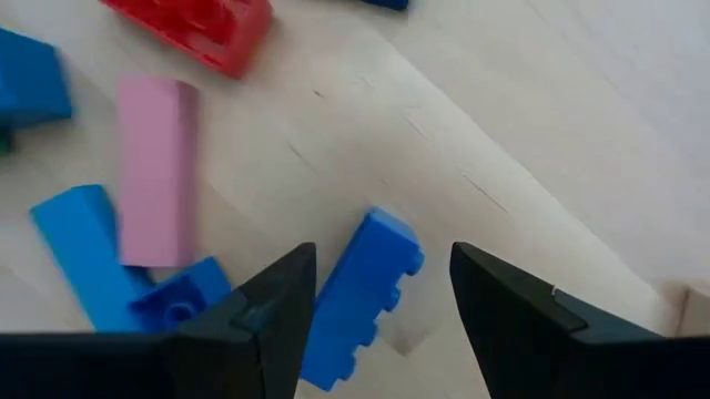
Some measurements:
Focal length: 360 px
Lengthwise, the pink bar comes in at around 7 cm.
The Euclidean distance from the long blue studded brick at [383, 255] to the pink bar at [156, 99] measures 11 cm.
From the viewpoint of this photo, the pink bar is 14 cm away.
